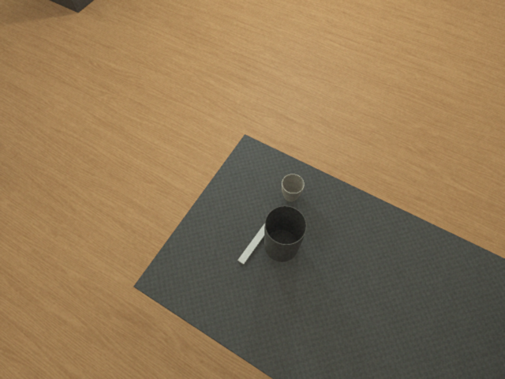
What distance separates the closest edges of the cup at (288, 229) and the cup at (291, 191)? 0.070 m
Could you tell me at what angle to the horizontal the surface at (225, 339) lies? 0°
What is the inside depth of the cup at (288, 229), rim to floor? 0.142 m
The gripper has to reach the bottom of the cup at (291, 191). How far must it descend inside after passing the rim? 0.070 m
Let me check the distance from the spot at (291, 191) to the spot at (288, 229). 0.118 m
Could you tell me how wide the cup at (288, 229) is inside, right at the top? 0.090 m
